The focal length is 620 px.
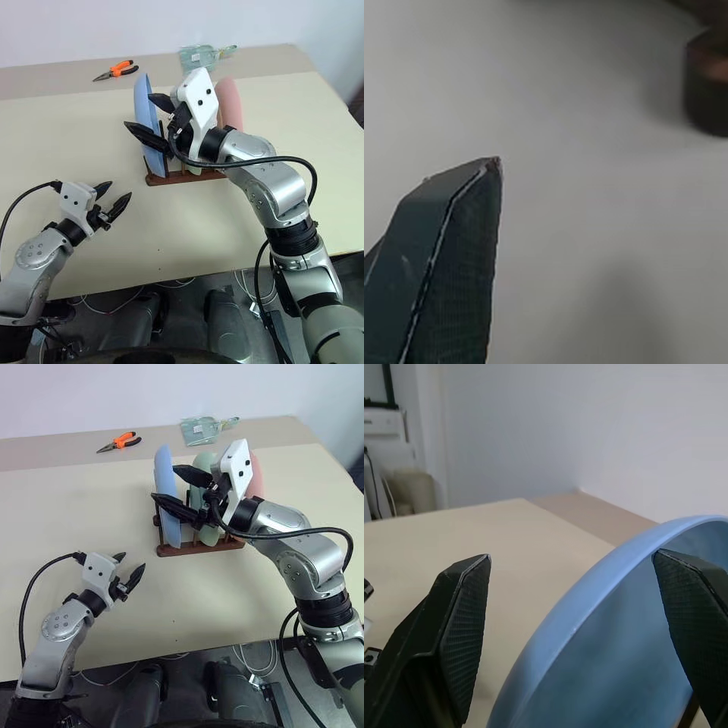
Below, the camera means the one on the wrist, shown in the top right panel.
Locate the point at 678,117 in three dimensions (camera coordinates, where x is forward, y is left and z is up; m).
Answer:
(0.170, -0.037, 0.018)

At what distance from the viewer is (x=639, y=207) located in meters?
0.149

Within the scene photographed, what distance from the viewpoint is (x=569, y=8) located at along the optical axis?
0.212 meters

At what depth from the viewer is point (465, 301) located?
79 mm

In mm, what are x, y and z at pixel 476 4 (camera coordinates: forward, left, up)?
(220, 25, 64)

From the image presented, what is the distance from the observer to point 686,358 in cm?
12.0

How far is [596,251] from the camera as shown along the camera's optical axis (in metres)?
0.140

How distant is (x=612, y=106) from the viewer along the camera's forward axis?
17.5 cm

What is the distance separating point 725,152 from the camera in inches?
6.30

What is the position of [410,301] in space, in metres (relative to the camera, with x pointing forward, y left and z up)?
(0.066, 0.014, -0.012)

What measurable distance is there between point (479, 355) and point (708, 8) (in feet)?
0.445

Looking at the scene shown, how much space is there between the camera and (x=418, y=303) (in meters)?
0.066

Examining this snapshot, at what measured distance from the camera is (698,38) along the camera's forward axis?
0.526 feet
